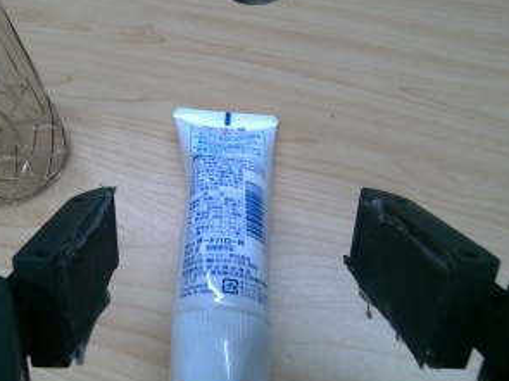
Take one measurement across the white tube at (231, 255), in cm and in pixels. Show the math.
True size ≈ 3.6 cm
Edges: (179, 255), (266, 256)
Size in pixels = √((266 - 179)² + (256 - 255)²) = 87 px
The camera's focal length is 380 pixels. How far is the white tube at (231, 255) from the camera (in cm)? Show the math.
Distance = focal length × true size / size in pixels = 380 × 3.6 / 87 = 15.7 cm
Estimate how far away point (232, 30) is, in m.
0.290
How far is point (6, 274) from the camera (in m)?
0.193
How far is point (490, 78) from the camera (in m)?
0.242
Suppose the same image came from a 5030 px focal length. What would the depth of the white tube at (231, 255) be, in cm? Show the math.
Distance = focal length × true size / size in pixels = 5030 × 3.6 / 87 = 208.1 cm
